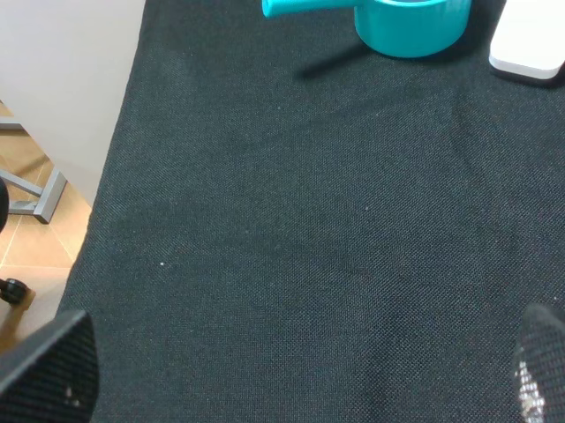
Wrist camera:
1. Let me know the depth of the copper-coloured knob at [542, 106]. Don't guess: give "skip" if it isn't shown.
skip
2. Checking: how far is point [334, 123] from my camera right now?
Around 42.6cm
3. Point to the teal saucepan. Don't guess: give "skip" if it isn't shown.
[410, 21]
4. Let me know the depth of point [304, 400].
Around 32.2cm
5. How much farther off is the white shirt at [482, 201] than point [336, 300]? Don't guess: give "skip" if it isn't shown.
skip
